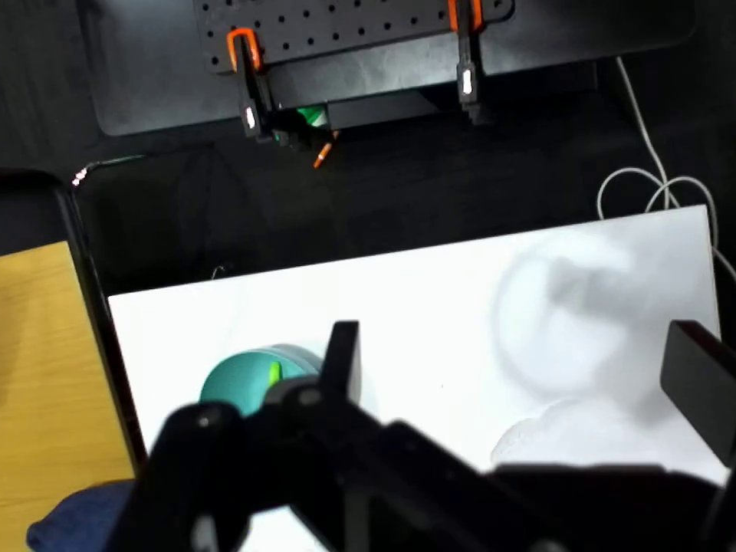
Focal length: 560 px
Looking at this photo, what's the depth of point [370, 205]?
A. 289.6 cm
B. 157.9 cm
B. 157.9 cm
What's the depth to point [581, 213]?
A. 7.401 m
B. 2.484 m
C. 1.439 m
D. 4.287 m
C. 1.439 m
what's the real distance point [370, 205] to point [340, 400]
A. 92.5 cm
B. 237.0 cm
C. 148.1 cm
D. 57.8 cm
C. 148.1 cm
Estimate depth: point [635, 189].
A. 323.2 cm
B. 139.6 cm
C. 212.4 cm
B. 139.6 cm
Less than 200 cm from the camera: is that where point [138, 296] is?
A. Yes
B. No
A. Yes
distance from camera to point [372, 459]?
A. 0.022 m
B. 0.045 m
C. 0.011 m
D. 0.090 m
D. 0.090 m
